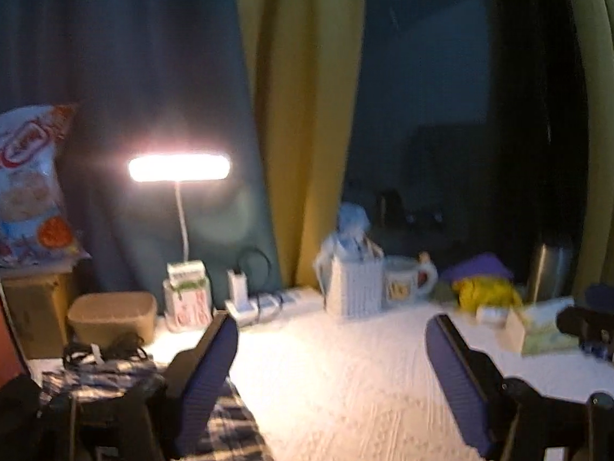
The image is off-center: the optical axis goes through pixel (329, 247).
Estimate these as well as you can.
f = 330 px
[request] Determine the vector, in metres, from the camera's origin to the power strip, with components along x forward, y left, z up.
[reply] (0.642, 0.056, -0.131)
